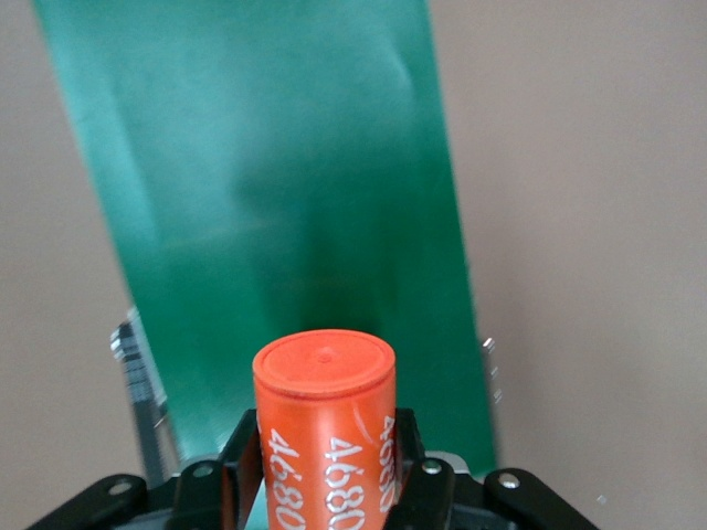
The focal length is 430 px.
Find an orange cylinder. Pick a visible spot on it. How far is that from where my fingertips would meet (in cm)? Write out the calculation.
Where the fingertips would meet: at (330, 431), depth ≈ 16.4 cm
Orange cylinder: at (324, 414), depth ≈ 12.6 cm
Forward = object depth − fingertip depth = 12.6 − 16.4 = -3.8 cm
Right of the fingertips ≈ 0.1 cm
Down from the fingertips ≈ -2.0 cm
Straight-line distance = √(forward² + right² + down²) = √((-3.8)² + 0.1² + (-2.0)²) = 4.3 cm
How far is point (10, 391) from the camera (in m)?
0.251
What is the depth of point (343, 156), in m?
0.181
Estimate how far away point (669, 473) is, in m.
0.323
